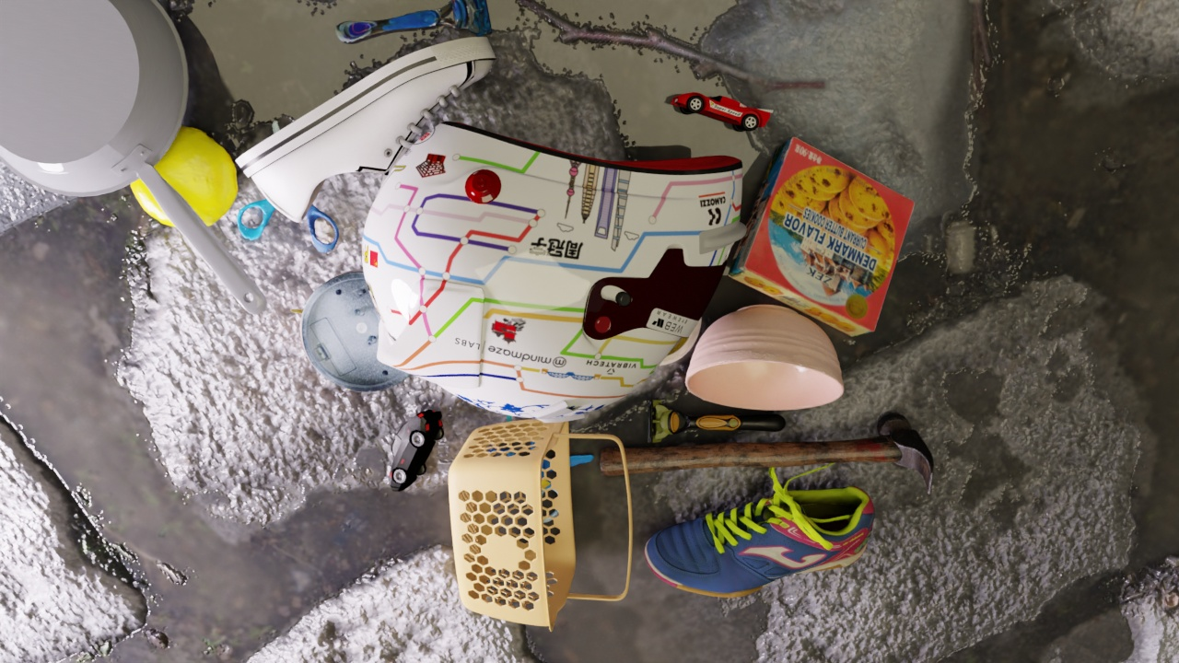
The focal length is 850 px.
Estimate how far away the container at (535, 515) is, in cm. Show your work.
Edges: (538, 420), (538, 626)
Physical span ≈ 20.3 cm
Span in the image = 626 − 420 = 206 px
Distance = focal length × physical span ÷ span in the image = 850 × 20.3 ÷ 206 = 83.8 cm
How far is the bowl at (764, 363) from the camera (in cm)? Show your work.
Edges: (685, 378), (842, 378)
Physical span ≈ 15.3 cm
Span in the image = 842 − 685 = 157 px
Distance = focal length × physical span ÷ span in the image = 850 × 15.3 ÷ 157 = 82.8 cm
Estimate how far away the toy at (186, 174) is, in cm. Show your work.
Edges: (223, 148), (158, 221)
Physical span ≈ 9.1 cm
Span in the image = √((223 − 158)² + (221 − 148)²) = 98 px
Distance = focal length × physical span ÷ span in the image = 850 × 9.1 ÷ 98 = 78.9 cm
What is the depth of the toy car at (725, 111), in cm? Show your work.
Edges: (669, 96), (766, 124)
Physical span ≈ 9.5 cm
Span in the image = √((766 − 669)² + (124 − 96)²) = 101 px
Distance = focal length × physical span ÷ span in the image = 850 × 9.5 ÷ 101 = 80.0 cm
